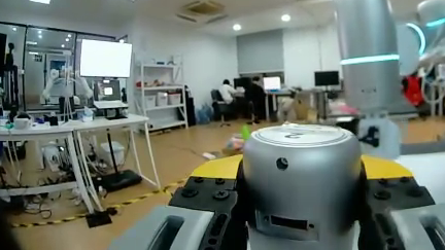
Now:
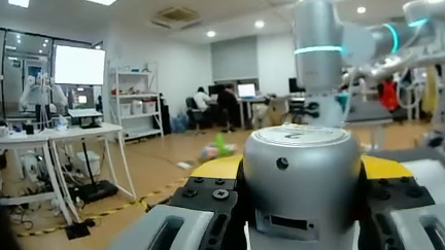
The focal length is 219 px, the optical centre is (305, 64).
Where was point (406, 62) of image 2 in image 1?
[431, 57]
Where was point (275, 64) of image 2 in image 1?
[301, 57]
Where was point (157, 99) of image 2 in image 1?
[182, 91]
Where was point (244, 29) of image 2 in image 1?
[270, 23]
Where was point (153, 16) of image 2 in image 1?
[179, 10]
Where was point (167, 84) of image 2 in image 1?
[192, 77]
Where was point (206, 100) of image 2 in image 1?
[231, 92]
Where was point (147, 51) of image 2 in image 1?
[173, 45]
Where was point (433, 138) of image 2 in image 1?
out of view
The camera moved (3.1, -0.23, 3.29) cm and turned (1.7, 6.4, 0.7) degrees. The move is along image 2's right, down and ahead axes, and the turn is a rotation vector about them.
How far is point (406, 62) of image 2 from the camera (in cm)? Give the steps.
In image 1: (431, 57)
Lens distortion: too large to triangulate
Depth by eye ≈ 148.3 cm
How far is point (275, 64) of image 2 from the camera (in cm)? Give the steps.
In image 1: (301, 57)
Lens distortion: small
Corrected for the turn = (301, 57) rotated by (-1.7, -6.4, -0.7) degrees = (276, 64)
Disparity in x = 276 - 275 = 1 px, too small to triangulate
Depth by eye ≈ 537.7 cm
